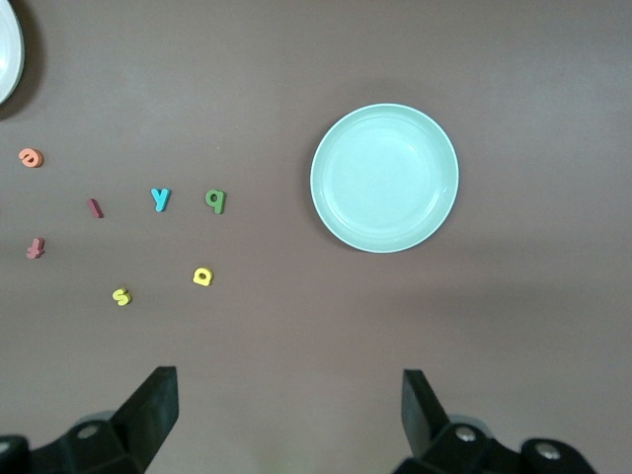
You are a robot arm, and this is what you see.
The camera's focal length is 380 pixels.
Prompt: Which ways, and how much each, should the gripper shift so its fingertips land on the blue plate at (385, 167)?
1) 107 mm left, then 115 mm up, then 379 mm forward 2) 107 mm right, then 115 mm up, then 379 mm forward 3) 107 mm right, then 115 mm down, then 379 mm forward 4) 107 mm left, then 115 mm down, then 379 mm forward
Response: 2

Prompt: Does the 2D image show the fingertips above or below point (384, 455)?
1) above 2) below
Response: 1

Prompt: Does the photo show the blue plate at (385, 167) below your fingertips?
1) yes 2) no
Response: 2

